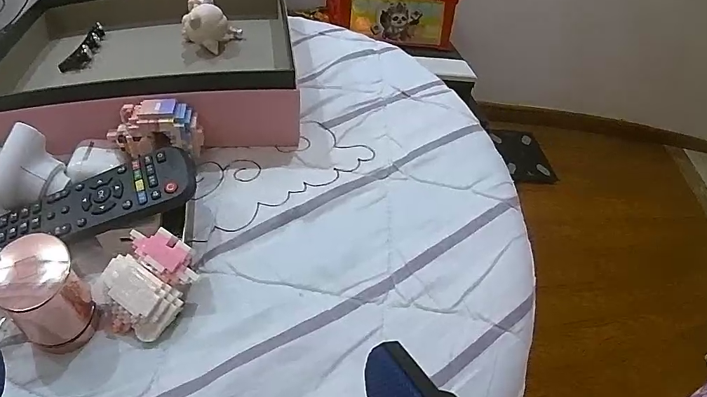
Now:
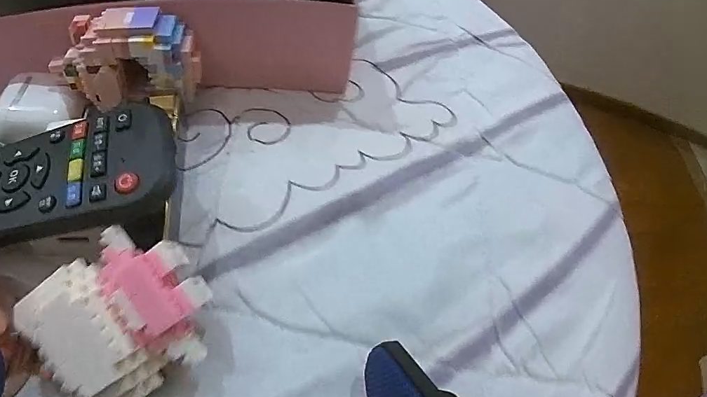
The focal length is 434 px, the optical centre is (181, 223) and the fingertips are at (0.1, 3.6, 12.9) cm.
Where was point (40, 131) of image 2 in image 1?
[107, 170]
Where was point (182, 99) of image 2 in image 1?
[192, 155]
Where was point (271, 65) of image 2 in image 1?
[248, 131]
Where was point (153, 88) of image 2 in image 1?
[174, 146]
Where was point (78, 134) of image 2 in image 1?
[135, 167]
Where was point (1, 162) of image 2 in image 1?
[88, 188]
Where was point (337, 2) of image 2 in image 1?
[289, 89]
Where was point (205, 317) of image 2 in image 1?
[207, 278]
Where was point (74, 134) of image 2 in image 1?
[133, 167]
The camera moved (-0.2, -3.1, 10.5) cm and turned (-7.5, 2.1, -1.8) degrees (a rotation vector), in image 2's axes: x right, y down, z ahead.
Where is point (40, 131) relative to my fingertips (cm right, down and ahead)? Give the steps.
Same point in image 1: (107, 170)
Lens distortion: small
Corrected for the turn = (107, 170) rotated by (7.5, -2.1, 1.8) degrees = (91, 108)
Parallax in x = 91 − 40 = 51 px
Pixels from centre = 91 − 181 = -90 px
Depth = (focal length × move right − pixels from centre × move ahead) / parallax = (434 × (-0.2) − (-90) × 10.5) / 51 = (-86.8 − (-945)) / 51 = 858.2 / 51 = 16.8 cm
Right of the camera ≈ -5.8 cm
Down from the camera ≈ -3.7 cm
From the fingertips = (right, down, depth) − fingertips = (-5.8, -3.7, 16.8) − (0.1, 3.6, 12.9) = (-5.9, -7.3, 3.9) cm
Between the fingers? no
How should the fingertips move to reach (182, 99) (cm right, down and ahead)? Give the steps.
Same point in image 1: (192, 155)
Lens distortion: small
Corrected for the turn = (192, 155) rotated by (7.5, -2.1, 1.8) degrees = (179, 95)
Parallax in y = 95 − 99 = -4 px, too small to triangulate
Depth ≈ 17.5 cm
Right of the camera ≈ 0.0 cm
Down from the camera ≈ -5.2 cm
From the fingertips = (right, down, depth) − fingertips = (0.0, -5.2, 17.5) − (0.1, 3.6, 12.9) = (-0.1, -8.8, 4.6) cm
Between the fingers? no
